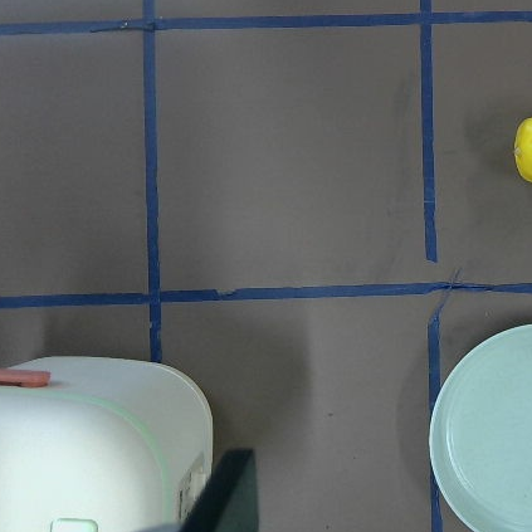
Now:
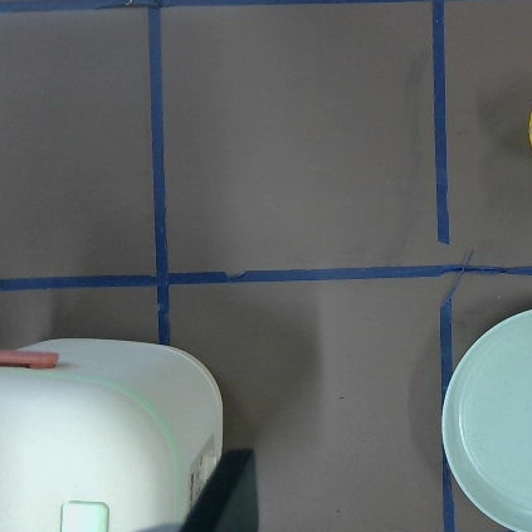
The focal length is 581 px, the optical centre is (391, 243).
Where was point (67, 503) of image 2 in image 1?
[56, 521]
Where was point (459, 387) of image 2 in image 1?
[447, 404]
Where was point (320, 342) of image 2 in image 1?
[309, 359]
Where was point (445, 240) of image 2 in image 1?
[433, 258]
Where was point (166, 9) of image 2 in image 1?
[160, 32]
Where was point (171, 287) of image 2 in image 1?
[163, 305]
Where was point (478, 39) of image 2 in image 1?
[465, 62]
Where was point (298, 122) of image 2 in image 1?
[289, 143]
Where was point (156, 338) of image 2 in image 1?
[148, 356]
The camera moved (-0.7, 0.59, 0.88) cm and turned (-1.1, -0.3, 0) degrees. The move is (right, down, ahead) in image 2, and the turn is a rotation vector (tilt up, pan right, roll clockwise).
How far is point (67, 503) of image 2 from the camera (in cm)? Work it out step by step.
In image 1: (56, 521)
Lens distortion: small
Without the rotation = (56, 521) rotated by (1.1, 0.3, 0) degrees = (63, 507)
Parallax in x = 63 - 67 = -4 px, too small to triangulate
Depth ≈ 32.3 cm
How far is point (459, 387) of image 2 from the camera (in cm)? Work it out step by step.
In image 1: (447, 404)
Lens distortion: small
Without the rotation = (447, 404) rotated by (1.1, 0.3, 0) degrees = (450, 392)
Parallax in x = 450 - 459 = -9 px, too small to triangulate
Depth ≈ 49.6 cm
